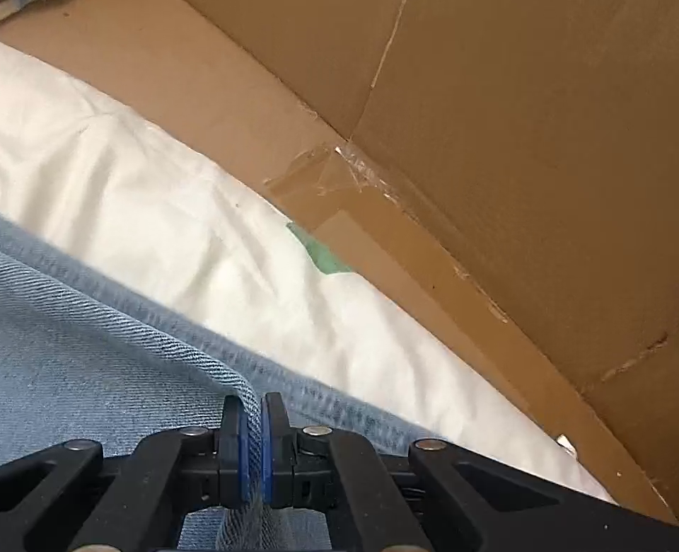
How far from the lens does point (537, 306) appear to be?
0.927 ft

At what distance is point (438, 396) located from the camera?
10.21 inches

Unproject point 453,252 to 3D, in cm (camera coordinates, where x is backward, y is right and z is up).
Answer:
(-30.6, 6.7, 1.4)

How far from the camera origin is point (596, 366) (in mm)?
269

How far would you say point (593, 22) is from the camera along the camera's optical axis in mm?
178

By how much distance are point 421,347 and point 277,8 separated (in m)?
0.22

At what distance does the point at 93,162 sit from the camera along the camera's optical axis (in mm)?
267

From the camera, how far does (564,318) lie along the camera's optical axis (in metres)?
0.27

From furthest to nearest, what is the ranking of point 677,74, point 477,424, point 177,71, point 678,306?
point 177,71, point 477,424, point 678,306, point 677,74

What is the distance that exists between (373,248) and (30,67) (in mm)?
256

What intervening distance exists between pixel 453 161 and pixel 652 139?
112mm

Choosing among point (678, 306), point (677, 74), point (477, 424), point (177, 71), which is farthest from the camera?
point (177, 71)

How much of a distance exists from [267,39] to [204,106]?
0.06 metres

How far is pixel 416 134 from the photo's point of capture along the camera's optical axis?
0.28 metres

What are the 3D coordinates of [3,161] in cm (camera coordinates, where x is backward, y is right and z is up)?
(-25.2, -18.9, 6.7)

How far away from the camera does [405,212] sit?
1.030ft

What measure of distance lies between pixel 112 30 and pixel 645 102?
350 mm

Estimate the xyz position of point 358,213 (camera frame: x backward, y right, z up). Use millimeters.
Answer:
(-307, 12, 36)

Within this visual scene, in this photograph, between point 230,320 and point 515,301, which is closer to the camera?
point 230,320

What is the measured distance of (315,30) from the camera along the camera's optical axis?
0.29m

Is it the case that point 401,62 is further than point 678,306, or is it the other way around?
point 401,62

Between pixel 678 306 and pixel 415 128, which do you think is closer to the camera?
pixel 678 306

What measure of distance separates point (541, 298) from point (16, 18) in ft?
1.40
